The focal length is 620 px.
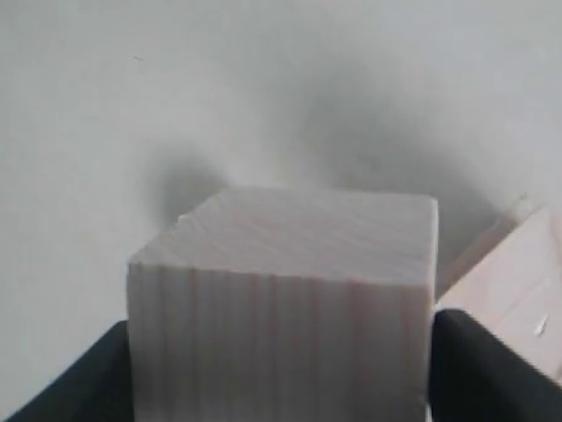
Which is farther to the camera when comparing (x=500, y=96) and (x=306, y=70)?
(x=306, y=70)

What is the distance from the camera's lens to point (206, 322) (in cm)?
9.8

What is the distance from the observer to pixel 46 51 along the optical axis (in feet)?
1.51

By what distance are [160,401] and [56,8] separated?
1.419 ft

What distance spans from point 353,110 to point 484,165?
0.09m

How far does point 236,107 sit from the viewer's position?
422 mm

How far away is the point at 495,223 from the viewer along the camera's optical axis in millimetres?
373

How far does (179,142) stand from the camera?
1.402 ft

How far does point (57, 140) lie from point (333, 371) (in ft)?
1.30

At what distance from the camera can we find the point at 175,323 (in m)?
0.10

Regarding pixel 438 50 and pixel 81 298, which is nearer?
pixel 438 50

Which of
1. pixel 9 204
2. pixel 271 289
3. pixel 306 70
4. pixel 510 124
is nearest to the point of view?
pixel 271 289

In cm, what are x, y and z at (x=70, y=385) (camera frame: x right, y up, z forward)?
(-3.1, -2.5, 9.3)

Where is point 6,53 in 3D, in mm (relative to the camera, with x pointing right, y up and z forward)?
(-207, 118, 469)

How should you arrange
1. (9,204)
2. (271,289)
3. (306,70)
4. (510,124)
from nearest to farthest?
(271,289) → (510,124) → (306,70) → (9,204)

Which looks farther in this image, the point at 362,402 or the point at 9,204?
the point at 9,204

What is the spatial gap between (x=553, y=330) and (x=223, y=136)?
0.769ft

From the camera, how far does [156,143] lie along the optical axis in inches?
16.97

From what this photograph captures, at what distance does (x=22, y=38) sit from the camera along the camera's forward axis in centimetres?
46.8

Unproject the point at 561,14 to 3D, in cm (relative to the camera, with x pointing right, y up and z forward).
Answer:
(17.2, 12.1, 38.3)

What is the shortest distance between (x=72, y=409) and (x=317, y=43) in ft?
1.18

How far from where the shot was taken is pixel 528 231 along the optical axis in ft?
0.98

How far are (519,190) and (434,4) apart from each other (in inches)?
5.17
